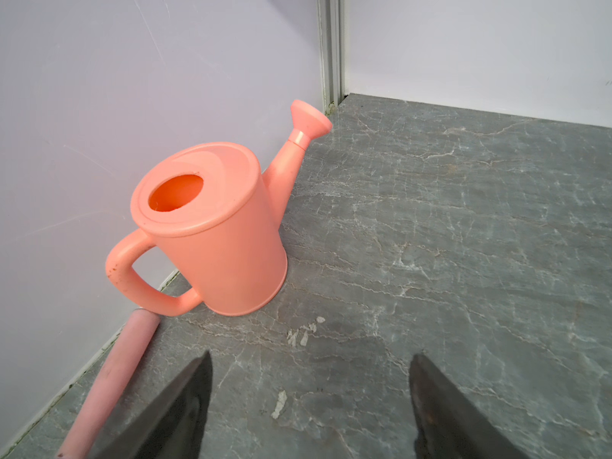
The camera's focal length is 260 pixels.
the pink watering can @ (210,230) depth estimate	6.6 in
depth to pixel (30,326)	9.0 in
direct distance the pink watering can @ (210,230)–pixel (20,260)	7.1 in
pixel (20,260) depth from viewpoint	8.3 in
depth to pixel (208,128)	12.8 in
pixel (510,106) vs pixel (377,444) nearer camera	pixel (377,444)
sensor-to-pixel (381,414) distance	7.4 in
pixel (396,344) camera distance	8.5 in
